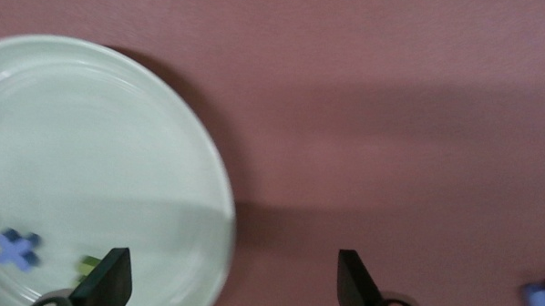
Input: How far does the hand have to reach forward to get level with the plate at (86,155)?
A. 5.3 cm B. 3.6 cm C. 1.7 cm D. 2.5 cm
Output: A.
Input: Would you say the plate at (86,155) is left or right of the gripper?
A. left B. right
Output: A.
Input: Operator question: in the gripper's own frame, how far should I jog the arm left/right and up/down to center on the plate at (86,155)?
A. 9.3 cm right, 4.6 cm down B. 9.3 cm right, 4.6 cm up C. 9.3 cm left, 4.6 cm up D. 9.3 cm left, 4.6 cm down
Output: C.
